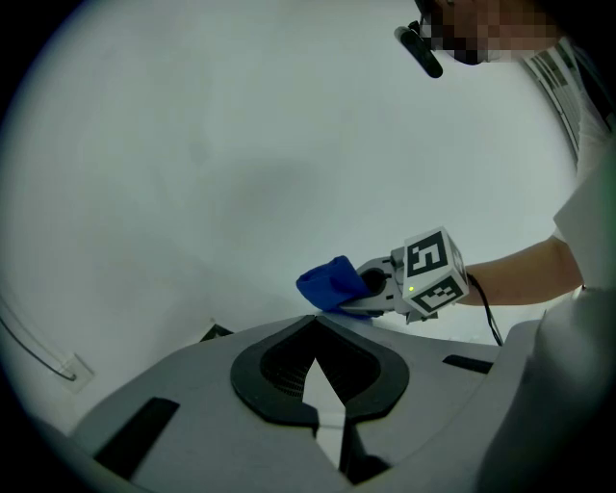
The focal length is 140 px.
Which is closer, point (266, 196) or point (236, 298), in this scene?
point (266, 196)

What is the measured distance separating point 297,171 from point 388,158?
284 mm

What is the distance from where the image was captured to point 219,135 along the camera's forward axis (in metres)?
0.369

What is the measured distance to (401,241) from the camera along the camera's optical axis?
44.4cm

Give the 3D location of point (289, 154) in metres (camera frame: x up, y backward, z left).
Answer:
(0.285, -0.406, 0.068)

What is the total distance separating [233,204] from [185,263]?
0.880 ft

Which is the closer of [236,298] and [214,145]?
[214,145]

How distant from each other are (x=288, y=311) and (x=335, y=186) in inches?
19.58

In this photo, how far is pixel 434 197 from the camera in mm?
389

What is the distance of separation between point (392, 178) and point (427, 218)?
7.24 inches

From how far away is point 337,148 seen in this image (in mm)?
388

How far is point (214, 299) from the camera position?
58.5 centimetres

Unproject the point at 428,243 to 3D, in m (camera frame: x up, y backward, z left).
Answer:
(0.003, -0.143, -0.137)

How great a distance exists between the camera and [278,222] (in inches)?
18.41

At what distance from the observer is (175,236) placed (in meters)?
0.347

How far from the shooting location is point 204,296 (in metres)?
0.552

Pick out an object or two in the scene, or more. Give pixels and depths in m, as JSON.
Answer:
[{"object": "folded blue cloth", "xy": [327, 283], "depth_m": 0.225}]

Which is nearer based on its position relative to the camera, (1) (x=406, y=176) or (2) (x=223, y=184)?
(1) (x=406, y=176)
